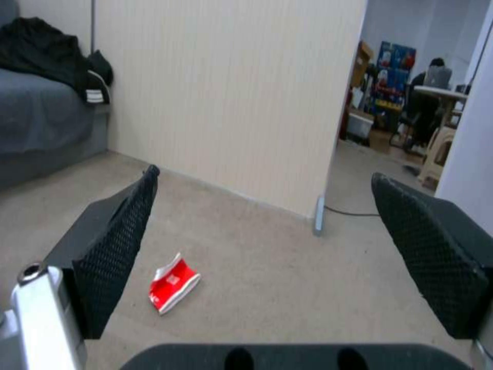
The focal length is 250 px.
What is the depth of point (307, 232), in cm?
120.8
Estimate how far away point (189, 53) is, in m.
1.263
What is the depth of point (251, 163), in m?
1.328
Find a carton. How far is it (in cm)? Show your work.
Position in the image: (172, 284)
Opposite edges: (151, 301), (189, 265)
Size in pixels = √((189 − 151)² + (301 − 265)²) = 52 px
Physical size ≈ 14.1 cm
Distance = focal length × physical size / size in pixels = 250 × 14.1 / 52 = 67.8 cm
